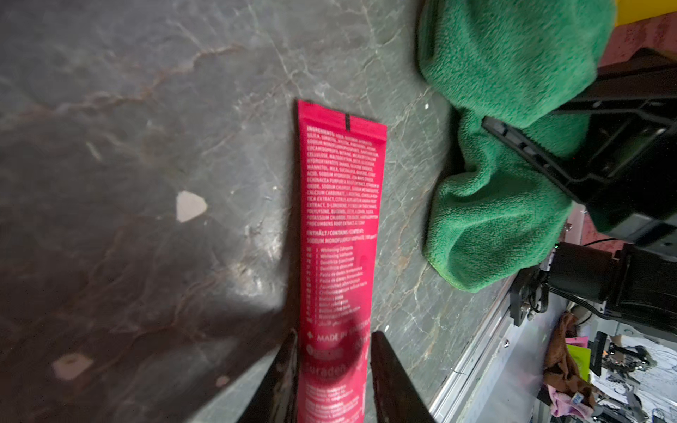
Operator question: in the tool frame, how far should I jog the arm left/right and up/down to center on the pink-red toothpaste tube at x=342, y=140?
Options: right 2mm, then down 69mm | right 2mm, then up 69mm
right 2mm, then up 69mm

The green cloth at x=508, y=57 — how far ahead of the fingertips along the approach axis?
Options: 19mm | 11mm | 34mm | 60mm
60mm

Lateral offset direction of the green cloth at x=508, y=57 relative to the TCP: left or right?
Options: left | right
right

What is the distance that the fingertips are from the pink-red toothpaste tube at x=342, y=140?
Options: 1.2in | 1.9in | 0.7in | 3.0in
3.0in

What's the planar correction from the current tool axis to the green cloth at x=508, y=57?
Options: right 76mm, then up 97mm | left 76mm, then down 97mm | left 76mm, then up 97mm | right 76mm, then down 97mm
right 76mm, then up 97mm

